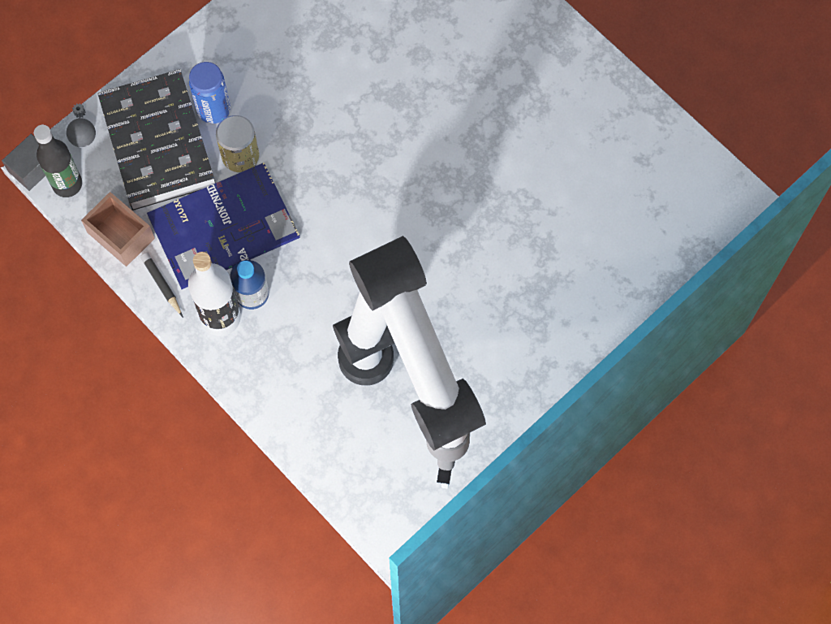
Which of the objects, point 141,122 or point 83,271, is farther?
point 83,271

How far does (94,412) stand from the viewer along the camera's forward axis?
12.586ft

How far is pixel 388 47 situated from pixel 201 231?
1.766ft

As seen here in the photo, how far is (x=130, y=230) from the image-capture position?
10.600 feet

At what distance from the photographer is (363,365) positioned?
308.0 cm

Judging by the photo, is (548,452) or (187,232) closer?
(548,452)

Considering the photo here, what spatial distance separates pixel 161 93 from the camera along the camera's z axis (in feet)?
10.798

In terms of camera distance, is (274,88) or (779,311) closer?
(274,88)

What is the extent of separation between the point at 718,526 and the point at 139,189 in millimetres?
1499

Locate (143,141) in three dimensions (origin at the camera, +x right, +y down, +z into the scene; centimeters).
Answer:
(-52.9, -33.0, 325.7)

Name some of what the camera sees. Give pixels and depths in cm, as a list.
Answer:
- book (224, 223): 322.4 cm
- marker (160, 281): 318.0 cm

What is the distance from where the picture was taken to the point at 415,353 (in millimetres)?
2438

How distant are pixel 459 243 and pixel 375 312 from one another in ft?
2.215

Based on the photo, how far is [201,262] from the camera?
2.890m

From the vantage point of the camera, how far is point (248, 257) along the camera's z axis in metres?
3.203

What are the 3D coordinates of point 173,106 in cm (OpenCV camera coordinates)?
(-47.4, -40.1, 328.1)

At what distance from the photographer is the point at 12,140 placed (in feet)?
13.321

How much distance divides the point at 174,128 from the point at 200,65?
148 millimetres
